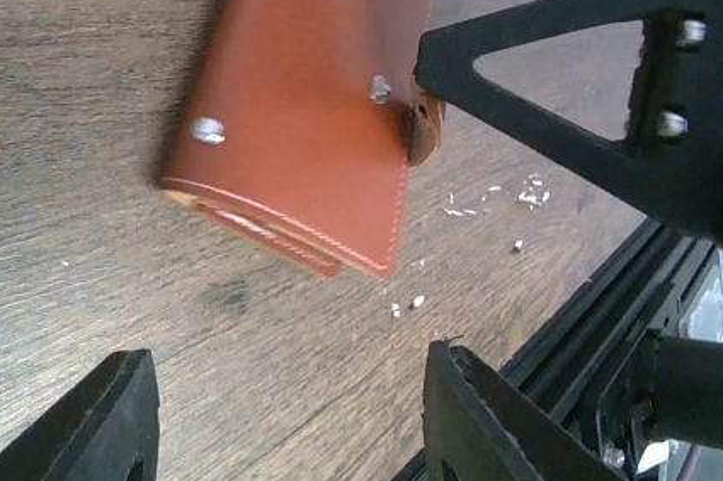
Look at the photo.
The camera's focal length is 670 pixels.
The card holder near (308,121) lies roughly 9.2 centimetres from the fingertips.
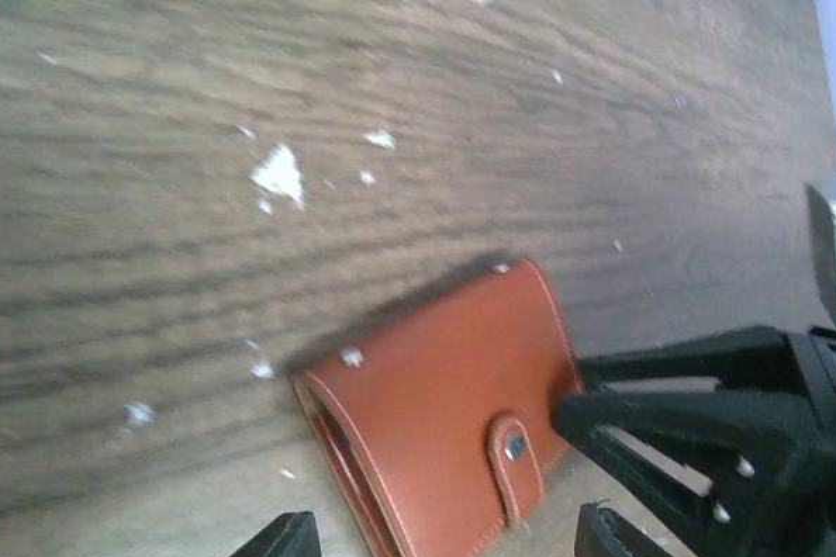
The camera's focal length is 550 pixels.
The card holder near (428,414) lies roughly 7.4 centimetres from the fingertips.
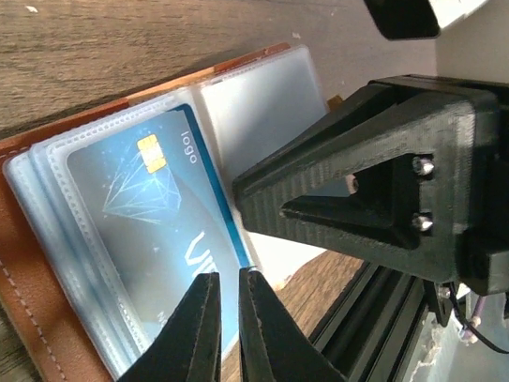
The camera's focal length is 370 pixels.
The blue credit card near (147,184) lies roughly 4.2 centimetres from the fingertips.
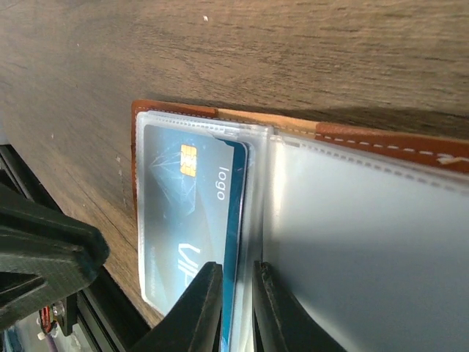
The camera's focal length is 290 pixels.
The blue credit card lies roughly 3.8 centimetres from the fingertips.
